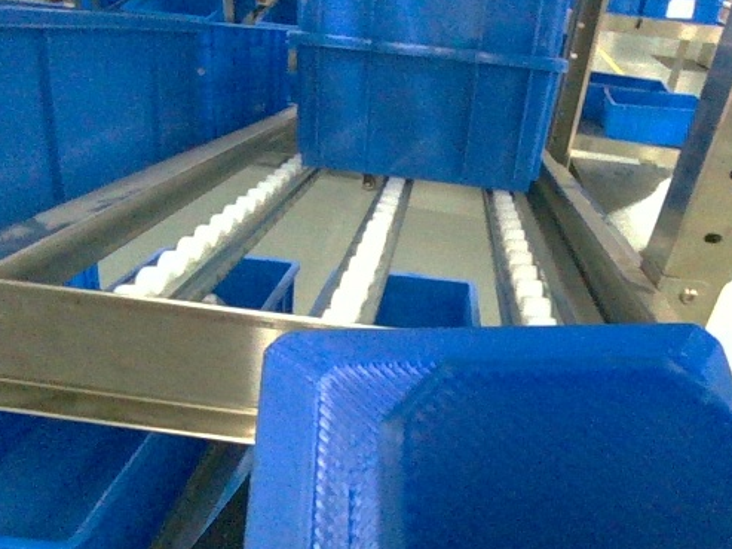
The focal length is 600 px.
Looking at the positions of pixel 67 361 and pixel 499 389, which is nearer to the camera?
pixel 499 389

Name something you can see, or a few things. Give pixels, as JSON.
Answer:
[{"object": "blue bin", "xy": [27, 511]}]

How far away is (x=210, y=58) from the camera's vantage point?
854 millimetres

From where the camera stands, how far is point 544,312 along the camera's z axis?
46.5 centimetres

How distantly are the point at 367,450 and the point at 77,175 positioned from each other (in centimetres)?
58.9

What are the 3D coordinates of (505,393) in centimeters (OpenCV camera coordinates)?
(1.5, 1.3, 6.5)

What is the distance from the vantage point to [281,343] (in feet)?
0.253

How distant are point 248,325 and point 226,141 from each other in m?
0.549

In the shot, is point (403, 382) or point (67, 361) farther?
point (67, 361)

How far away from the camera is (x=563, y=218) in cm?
67.4

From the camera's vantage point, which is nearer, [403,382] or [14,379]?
[403,382]

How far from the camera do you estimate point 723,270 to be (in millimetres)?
435

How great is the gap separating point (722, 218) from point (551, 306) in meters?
0.145

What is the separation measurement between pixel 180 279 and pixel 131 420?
12.7 centimetres

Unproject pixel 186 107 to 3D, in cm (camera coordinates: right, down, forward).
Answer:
(-22.9, -21.4, 80.3)

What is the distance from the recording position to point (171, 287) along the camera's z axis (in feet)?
1.538

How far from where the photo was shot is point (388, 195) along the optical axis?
29.31 inches

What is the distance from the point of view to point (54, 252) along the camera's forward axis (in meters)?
0.456
